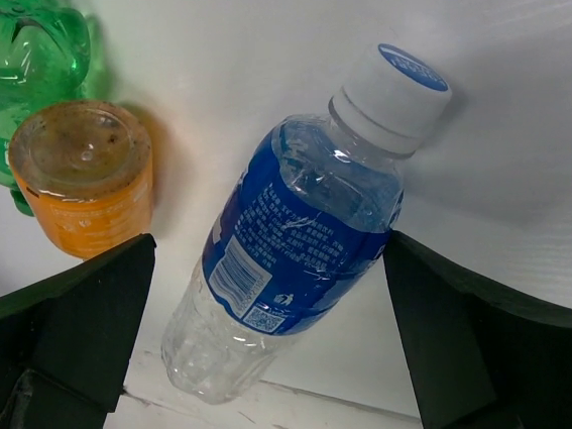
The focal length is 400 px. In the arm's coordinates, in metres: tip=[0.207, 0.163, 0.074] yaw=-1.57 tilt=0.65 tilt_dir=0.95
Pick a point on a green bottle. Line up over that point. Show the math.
Green bottle: at (23, 44)
Spot straight below the gripper: (268, 241)
Error right in the image ≈ -0.128 m
Error up in the image ≈ 0.061 m
Image right, in the arm's axes = (cos(yaw), sin(yaw)) = (cos(-1.57), sin(-1.57)) = (0.001, -1.000)
Image up, in the arm's axes = (-sin(yaw), cos(yaw)) = (1.000, 0.001)
Move = error right × image right + error up × image up = -0.128 × (0.001, -1.000) + 0.061 × (1.000, 0.001) = (0.061, 0.128) m
New position = tip + move = (0.207, 0.163) + (0.061, 0.128) = (0.268, 0.291) m
Distance to move = √(0.061² + 0.128²) = 0.142 m
Lined up before the move (within 0.02 m)? 0.142 ≥ 0.02, so no
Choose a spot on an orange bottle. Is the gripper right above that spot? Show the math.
Orange bottle: at (80, 153)
Spot straight below the gripper: (268, 241)
Error right in the image ≈ -0.100 m
Error up in the image ≈ 0.015 m
Image right, in the arm's axes = (cos(yaw), sin(yaw)) = (cos(-1.57), sin(-1.57)) = (0.001, -1.000)
Image up, in the arm's axes = (-sin(yaw), cos(yaw)) = (1.000, 0.001)
Move = error right × image right + error up × image up = -0.100 × (0.001, -1.000) + 0.015 × (1.000, 0.001) = (0.015, 0.100) m
New position = tip + move = (0.207, 0.163) + (0.015, 0.100) = (0.222, 0.263) m
Distance to move = √(0.015² + 0.100²) = 0.101 m
Lined up (within 0.02 m)? 0.101 ≥ 0.02, so no
